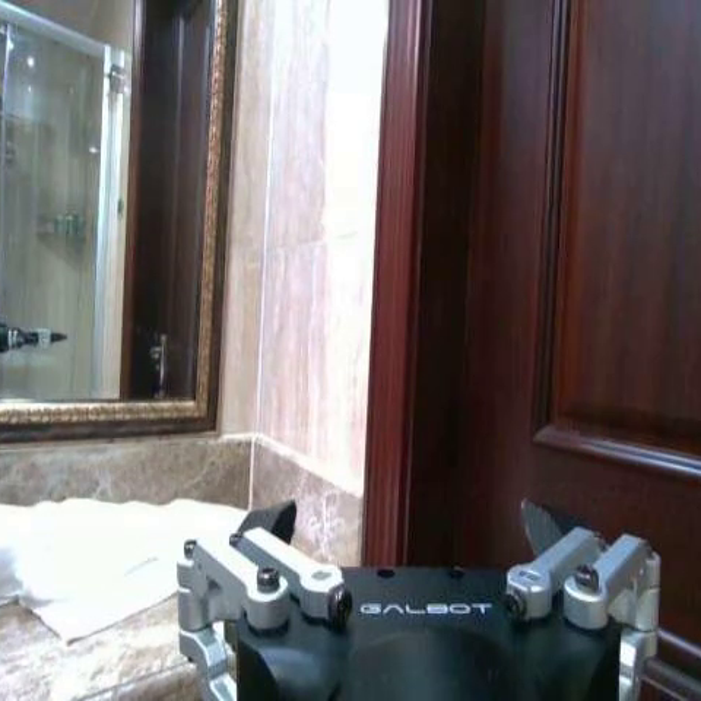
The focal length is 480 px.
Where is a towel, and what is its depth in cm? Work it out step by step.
Position in the image: (86, 562)
Edges: (79, 500), (79, 637)
Span in pixels = 637 - 500 = 137 px
Actual span ≈ 16.9 cm
Depth = focal length · actual span / span in pixels = 480 · 16.9 / 137 = 59.2 cm
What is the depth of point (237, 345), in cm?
94.4
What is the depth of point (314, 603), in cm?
11.8
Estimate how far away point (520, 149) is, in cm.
62.7
